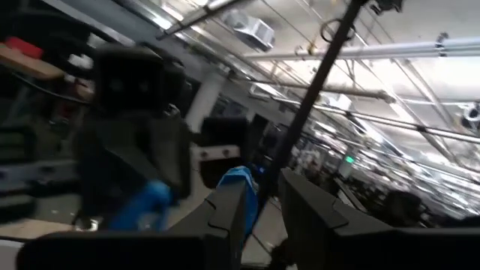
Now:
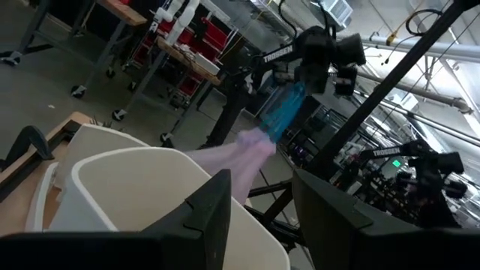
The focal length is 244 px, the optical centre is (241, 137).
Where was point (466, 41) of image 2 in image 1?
[372, 42]
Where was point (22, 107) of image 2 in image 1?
out of view
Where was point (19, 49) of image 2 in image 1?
out of view
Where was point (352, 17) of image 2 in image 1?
[275, 37]
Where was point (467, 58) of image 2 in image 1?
[377, 55]
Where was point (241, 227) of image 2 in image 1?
out of view
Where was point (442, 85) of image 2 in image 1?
[365, 82]
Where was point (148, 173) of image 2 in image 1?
out of view
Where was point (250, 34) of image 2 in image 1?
[187, 68]
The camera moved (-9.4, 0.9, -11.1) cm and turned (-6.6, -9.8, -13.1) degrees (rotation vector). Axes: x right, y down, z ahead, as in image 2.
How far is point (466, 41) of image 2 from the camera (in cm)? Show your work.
Same point in image 1: (372, 42)
Lens distortion: small
Corrected for the turn = (372, 42) rotated by (6.6, 9.8, 13.1) degrees = (467, 37)
Parallax in y = 37 - 41 = -4 px, too small to triangulate
Depth ≈ 285.4 cm
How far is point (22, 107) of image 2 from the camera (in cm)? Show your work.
Same point in image 1: out of view, so can't triangulate
Depth ≈ 185.4 cm
